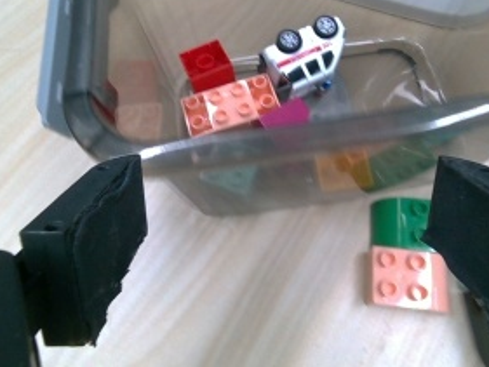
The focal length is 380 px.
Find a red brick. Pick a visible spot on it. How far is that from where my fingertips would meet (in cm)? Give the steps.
Where the fingertips would meet: pixel (285, 183), depth: about 11.4 cm
Red brick: pixel (207, 63), depth: about 27.7 cm
Forward = object depth - fingertip depth = 27.7 - 11.4 = 16.3 cm
Right of the fingertips: about -4.3 cm
Down from the fingertips: about -7.7 cm
Straight-line distance = sqrt(forward^2 + right^2 + down^2) = sqrt(16.3^2 + (-4.3)^2 + (-7.7)^2) = 18.5 cm
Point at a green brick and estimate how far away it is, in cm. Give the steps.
Position in the image: (399, 214)
Edges: (401, 197), (401, 247)
Size in the image = 247 - 197 = 50 px
Real size: about 3.0 cm
Distance from the camera = focal length * real size / size in the image = 380 * 3.0 / 50 = 22.8 cm
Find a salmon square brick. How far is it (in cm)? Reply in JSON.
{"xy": [406, 279], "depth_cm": 21.1}
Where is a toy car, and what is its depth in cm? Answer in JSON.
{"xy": [305, 53], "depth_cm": 25.2}
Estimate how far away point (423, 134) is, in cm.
13.0
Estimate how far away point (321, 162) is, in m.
0.174
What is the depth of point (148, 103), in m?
0.213
